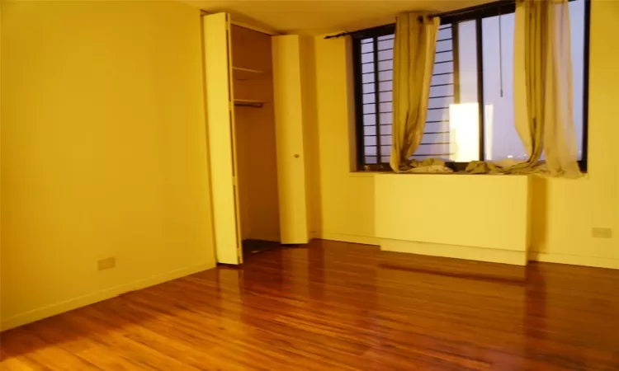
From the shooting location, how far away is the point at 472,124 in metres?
4.56

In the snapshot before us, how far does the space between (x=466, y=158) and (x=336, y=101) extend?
1.61 m

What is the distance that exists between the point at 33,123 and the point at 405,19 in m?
3.36

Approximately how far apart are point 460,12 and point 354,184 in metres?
2.08

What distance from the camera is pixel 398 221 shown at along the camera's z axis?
4.71m

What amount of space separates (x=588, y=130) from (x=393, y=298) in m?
2.26

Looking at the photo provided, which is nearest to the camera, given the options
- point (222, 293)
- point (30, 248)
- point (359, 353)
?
point (359, 353)

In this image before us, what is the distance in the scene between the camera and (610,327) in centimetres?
273

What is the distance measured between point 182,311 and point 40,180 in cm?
130

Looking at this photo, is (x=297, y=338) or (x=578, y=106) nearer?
(x=297, y=338)

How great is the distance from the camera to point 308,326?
2.91m

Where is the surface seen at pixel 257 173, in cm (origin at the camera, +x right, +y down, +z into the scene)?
(-62, -14, 555)

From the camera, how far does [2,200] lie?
2.92m

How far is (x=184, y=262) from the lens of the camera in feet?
13.7

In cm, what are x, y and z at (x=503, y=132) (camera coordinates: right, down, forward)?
(184, -51, 442)

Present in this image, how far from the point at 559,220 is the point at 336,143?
243 cm

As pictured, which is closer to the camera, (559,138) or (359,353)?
(359,353)

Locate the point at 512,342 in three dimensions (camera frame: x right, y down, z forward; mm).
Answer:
(1129, 873, 2578)

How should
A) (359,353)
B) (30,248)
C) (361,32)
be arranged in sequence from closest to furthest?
(359,353) < (30,248) < (361,32)

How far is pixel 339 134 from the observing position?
537 cm

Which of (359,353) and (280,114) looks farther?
(280,114)

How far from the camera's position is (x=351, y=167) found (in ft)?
17.6

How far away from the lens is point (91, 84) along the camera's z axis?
3.40 m
